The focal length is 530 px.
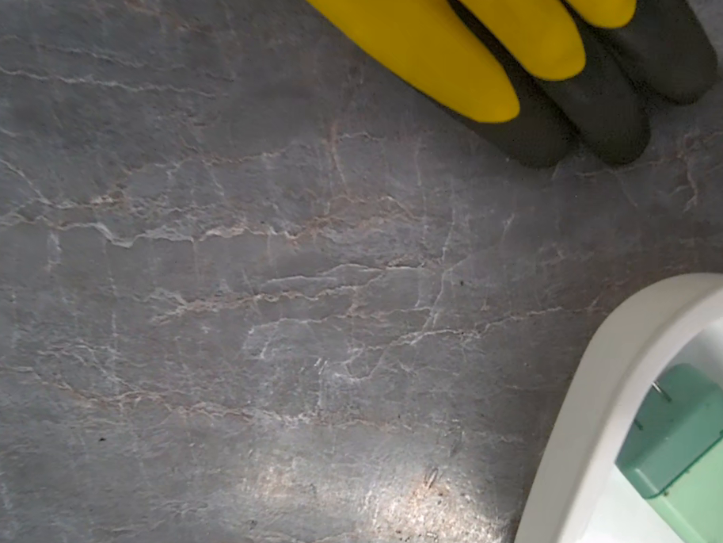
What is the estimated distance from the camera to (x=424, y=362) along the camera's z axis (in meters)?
0.18

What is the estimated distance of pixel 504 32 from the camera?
0.482 ft

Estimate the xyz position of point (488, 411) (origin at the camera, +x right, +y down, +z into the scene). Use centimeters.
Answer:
(4.6, 4.7, 18.2)

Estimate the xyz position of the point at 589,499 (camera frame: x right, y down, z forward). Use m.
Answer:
(0.054, 0.050, 0.114)

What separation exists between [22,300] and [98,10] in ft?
0.29

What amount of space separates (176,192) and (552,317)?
130mm

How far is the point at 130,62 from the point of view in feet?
0.61

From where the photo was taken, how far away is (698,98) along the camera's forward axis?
155mm

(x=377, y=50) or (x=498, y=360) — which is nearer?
(x=377, y=50)

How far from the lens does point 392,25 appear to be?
0.508ft

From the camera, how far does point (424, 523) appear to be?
18.9cm

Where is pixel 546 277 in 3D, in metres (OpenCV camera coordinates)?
(0.064, 0.002, 0.175)

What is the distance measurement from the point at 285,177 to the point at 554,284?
95 millimetres

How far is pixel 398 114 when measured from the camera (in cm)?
17.6

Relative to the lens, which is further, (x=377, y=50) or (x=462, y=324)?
(x=462, y=324)

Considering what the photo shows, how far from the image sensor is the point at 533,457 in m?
0.18

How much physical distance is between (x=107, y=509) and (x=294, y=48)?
16.3 cm

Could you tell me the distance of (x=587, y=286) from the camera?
0.569ft

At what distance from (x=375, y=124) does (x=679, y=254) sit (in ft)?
0.36

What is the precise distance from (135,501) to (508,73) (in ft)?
0.61
